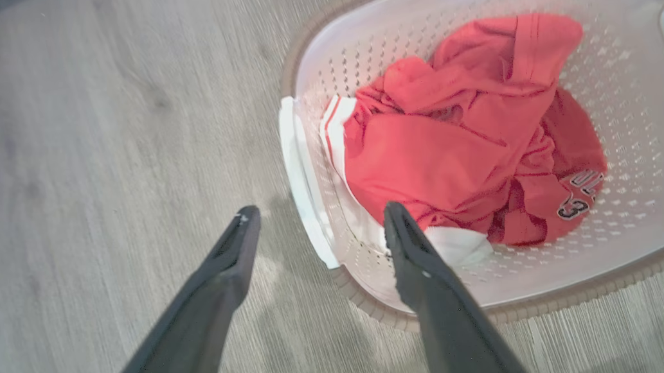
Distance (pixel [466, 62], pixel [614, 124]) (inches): 5.7
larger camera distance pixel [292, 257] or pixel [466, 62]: pixel [292, 257]
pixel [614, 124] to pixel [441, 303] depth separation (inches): 8.1
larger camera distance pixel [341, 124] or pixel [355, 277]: pixel [341, 124]
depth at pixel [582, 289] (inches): 8.3
